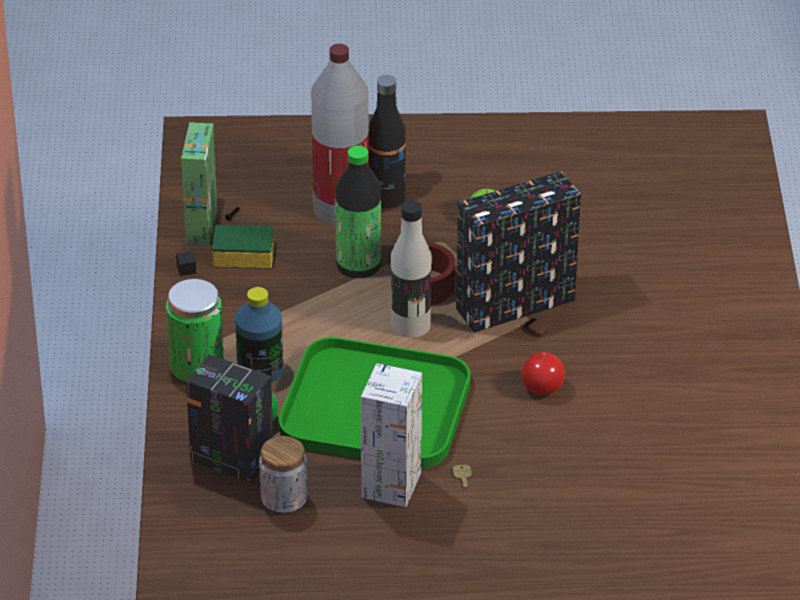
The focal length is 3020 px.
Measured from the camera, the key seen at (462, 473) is 14.3 feet away.
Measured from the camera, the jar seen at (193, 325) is 14.5 feet away.
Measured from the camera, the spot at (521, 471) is 14.3 feet away.
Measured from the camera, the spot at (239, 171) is 16.0 feet away.
